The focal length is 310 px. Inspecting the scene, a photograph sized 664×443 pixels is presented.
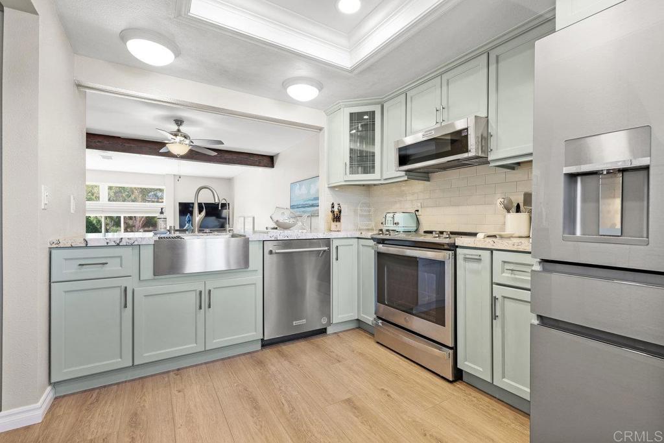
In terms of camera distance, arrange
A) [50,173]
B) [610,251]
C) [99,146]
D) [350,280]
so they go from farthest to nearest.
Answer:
1. [99,146]
2. [350,280]
3. [50,173]
4. [610,251]

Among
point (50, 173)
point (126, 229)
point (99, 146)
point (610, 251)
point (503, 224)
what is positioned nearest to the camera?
point (610, 251)

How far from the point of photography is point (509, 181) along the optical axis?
7.34ft

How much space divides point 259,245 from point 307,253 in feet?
1.47

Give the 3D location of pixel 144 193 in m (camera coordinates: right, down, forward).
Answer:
(-4.89, -0.73, 8.11)

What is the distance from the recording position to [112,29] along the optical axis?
2.02 meters

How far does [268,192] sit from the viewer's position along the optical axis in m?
6.48

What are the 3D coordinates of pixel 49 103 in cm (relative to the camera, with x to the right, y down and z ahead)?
(-160, -67, 176)

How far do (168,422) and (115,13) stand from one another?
93.0 inches

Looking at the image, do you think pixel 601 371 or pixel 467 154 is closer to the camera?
pixel 601 371

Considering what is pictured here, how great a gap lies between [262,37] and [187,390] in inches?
92.0

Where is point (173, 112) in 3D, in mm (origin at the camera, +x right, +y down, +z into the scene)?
(-1998, -1373, 3920)

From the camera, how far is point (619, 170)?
1032 millimetres

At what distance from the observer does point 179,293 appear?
2191 mm

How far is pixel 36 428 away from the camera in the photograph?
5.18 feet

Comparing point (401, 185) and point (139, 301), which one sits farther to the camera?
point (401, 185)

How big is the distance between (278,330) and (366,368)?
0.81 metres

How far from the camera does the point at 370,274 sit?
9.29ft

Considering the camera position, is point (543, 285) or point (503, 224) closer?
point (543, 285)

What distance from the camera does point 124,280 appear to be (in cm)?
201

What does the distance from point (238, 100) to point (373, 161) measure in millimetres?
1409

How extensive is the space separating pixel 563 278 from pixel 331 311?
204 cm

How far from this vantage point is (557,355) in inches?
45.3
